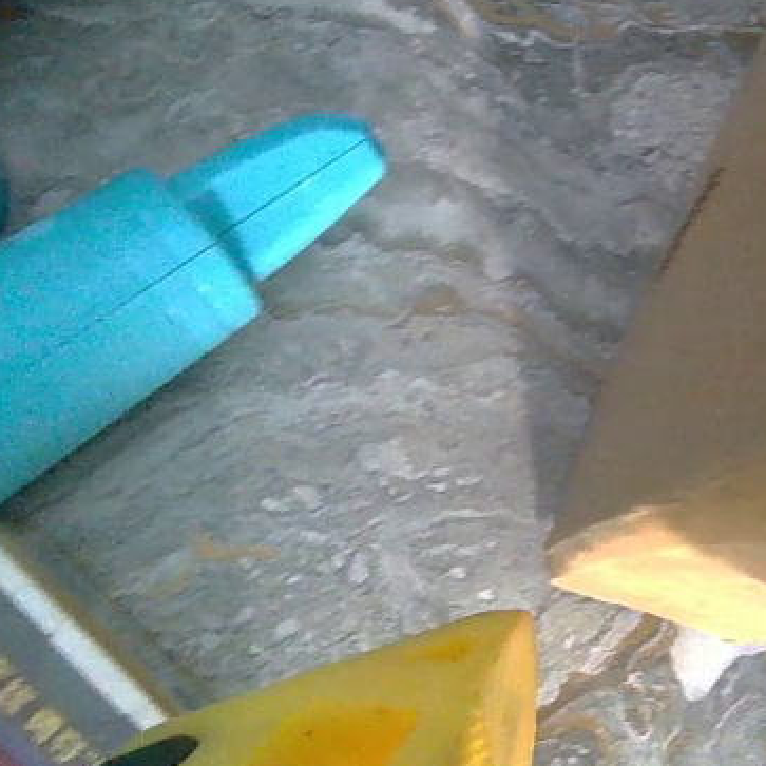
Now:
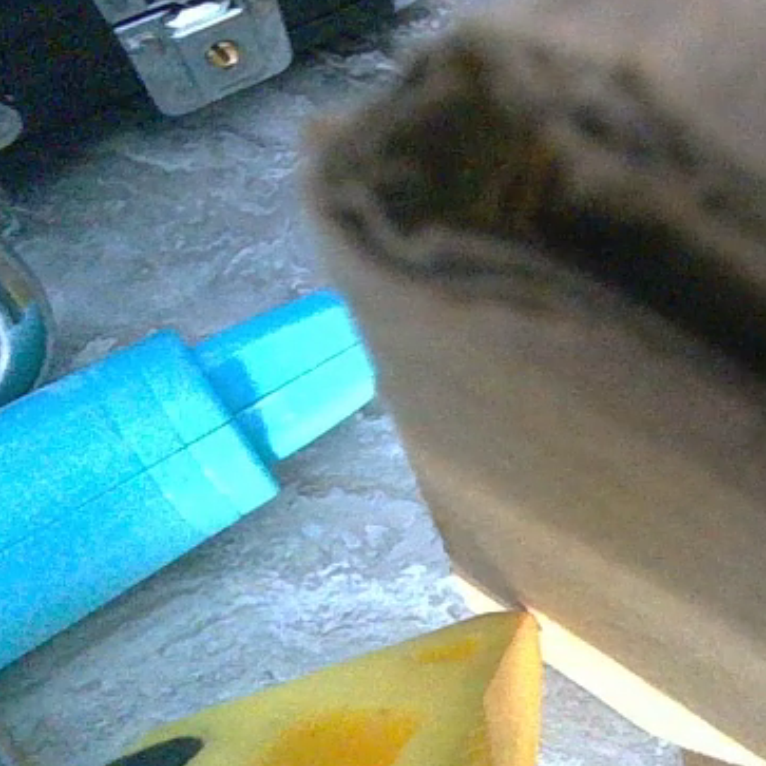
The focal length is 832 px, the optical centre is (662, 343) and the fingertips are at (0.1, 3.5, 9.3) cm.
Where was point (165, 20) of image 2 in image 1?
out of view
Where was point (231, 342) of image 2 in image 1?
[198, 177]
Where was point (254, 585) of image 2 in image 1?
[246, 398]
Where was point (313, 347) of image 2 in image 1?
[269, 181]
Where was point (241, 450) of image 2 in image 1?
[228, 270]
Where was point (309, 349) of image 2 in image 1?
[266, 183]
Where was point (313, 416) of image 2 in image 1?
[281, 243]
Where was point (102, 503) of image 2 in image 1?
[111, 321]
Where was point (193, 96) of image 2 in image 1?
out of view
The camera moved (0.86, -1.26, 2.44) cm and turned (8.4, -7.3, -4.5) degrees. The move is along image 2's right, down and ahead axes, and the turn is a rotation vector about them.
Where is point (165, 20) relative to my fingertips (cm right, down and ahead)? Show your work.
Match in image 1: out of view, so can't triangulate
Estimated depth ≈ 13.7 cm
Right of the camera = (x - centre x) * depth / focal length = (165 - 662) * 13.7 / 832 = -8.2 cm
Down from the camera = (y - centre y) * depth / focal length = (20 - 343) * 13.7 / 832 = -5.3 cm
Offset = (right, down, depth) - fingertips = (-8.2, -5.3, 13.7) - (0.1, 3.5, 9.3) = (-8.3, -8.8, 4.4) cm
Between the fingers? no
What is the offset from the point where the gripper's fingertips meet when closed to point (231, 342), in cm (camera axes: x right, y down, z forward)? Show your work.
Match in image 1: (198, 177)
Lens distortion: small
Corrected for the turn = (198, 177) rotated by (-8.4, 7.3, 4.5) degrees = (344, 278)
Parallax in x = 344 - 231 = 113 px
Pixels from centre = 344 - 662 = -318 px
Depth = (focal length * move right - pixels from centre * move ahead) / parallax = (832 * 0.86 - (-318) * 2.44) / 113 = (715.52 - (-775.92)) / 113 = 1491.44 / 113 = 13.2 cm
Right of the camera = (x - centre x) * depth / focal length = (231 - 662) * 13.2 / 832 = -6.8 cm
Down from the camera = (y - centre y) * depth / focal length = (342 - 343) * 13.2 / 832 = 0.0 cm
Offset = (right, down, depth) - fingertips = (-6.8, 0.0, 13.2) - (0.1, 3.5, 9.3) = (-6.9, -3.5, 3.9) cm
Between the fingers? no
